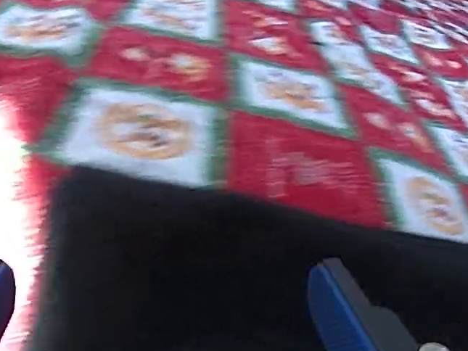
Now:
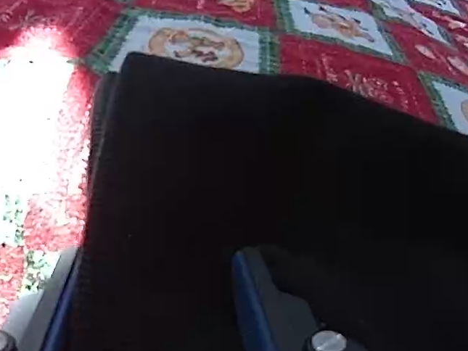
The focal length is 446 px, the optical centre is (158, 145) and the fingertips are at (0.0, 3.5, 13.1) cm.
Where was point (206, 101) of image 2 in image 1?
[143, 220]
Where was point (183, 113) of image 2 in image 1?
[121, 233]
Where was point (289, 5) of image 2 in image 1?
[243, 70]
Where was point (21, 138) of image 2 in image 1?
out of view
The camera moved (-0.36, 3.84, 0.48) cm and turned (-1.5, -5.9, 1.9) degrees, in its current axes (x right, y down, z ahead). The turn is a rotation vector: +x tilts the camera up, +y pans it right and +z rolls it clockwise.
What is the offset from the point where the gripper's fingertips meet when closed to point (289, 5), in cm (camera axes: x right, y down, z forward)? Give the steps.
Match in image 1: (243, 70)
Lens distortion: too large to triangulate
Depth by eye ≈ 31.7 cm
Right of the camera ≈ 10.0 cm
Down from the camera ≈ -10.7 cm
From the fingertips = (right, down, depth) − fingertips = (10.0, -10.7, 31.7) − (0.0, 3.5, 13.1) = (10.0, -14.2, 18.6) cm
Between the fingers? no
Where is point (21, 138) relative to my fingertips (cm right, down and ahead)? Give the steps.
Match in image 1: out of view, so can't triangulate
Depth by eye ≈ 17.4 cm
Right of the camera ≈ -5.5 cm
Down from the camera ≈ -0.3 cm
From the fingertips = (right, down, depth) − fingertips = (-5.5, -0.3, 17.4) − (0.0, 3.5, 13.1) = (-5.5, -3.8, 4.3) cm
Between the fingers? no
